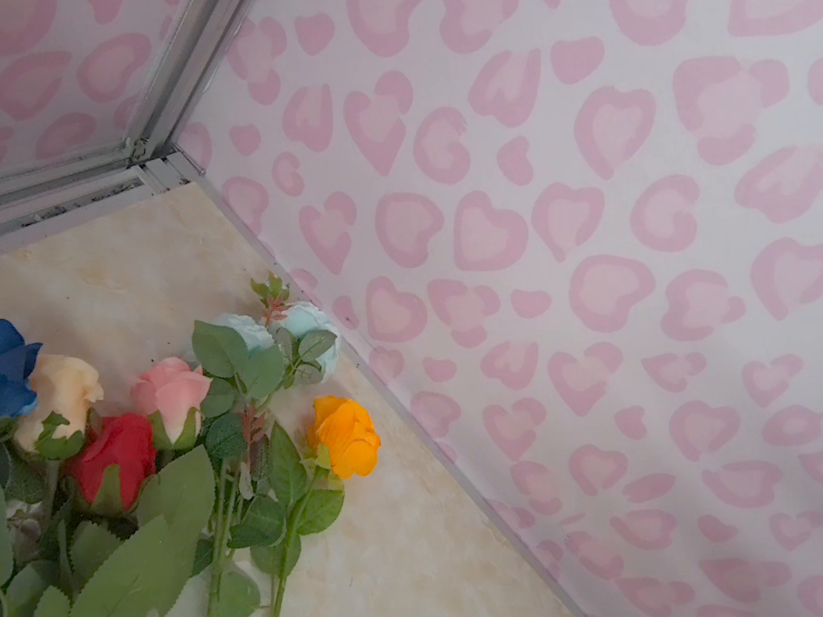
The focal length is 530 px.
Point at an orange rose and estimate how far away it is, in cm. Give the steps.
Pixel: (346, 438)
Endpoints: (307, 431), (380, 446)
Size in the image = √((380 - 307)² + (446 - 431)²) = 75 px
Actual size ≈ 6.4 cm
Depth = focal length × actual size / size in the image = 530 × 6.4 / 75 = 45.2 cm
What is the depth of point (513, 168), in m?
0.457
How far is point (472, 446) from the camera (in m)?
0.611
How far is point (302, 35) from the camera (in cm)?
46.9
